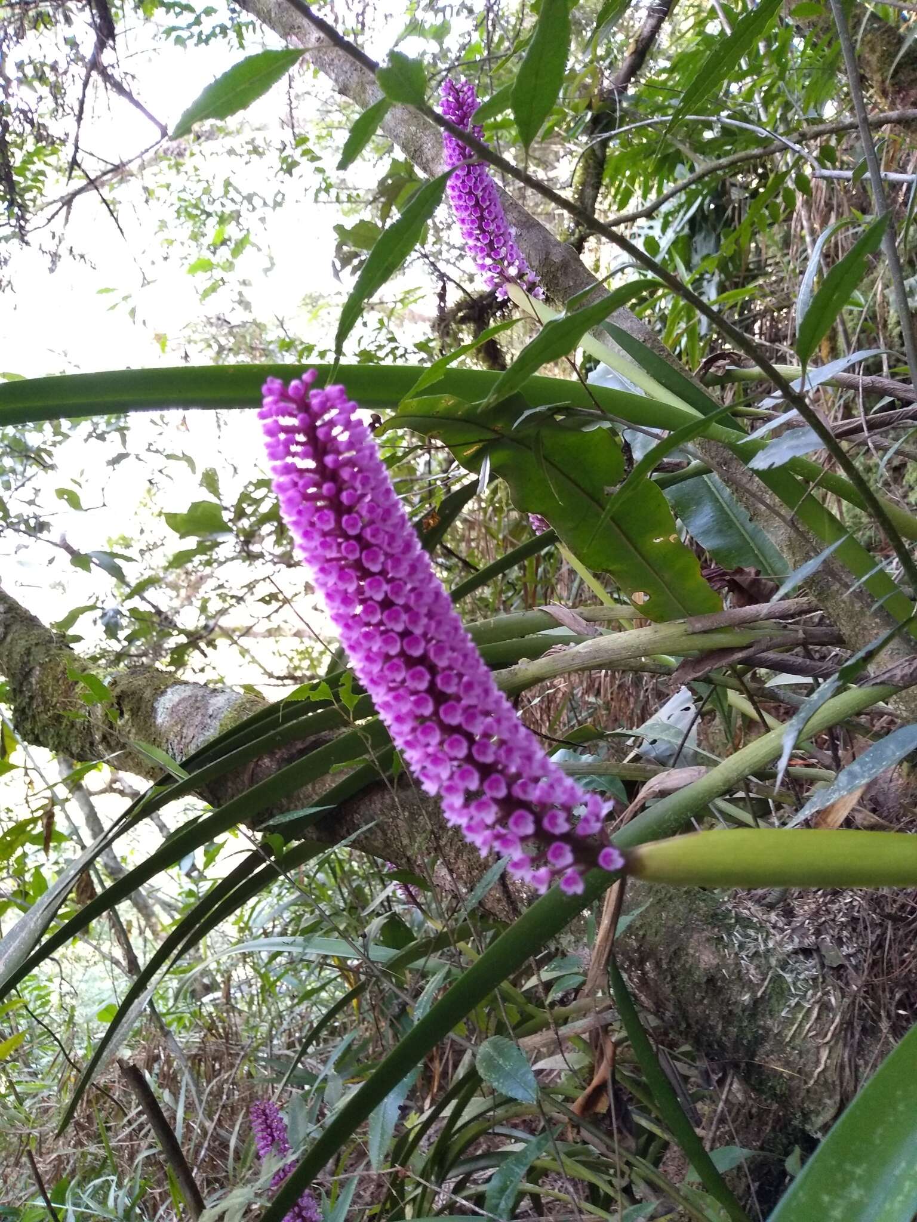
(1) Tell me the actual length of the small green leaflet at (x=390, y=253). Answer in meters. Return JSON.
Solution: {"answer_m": 0.085}
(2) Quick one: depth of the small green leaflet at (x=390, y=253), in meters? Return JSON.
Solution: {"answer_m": 0.485}
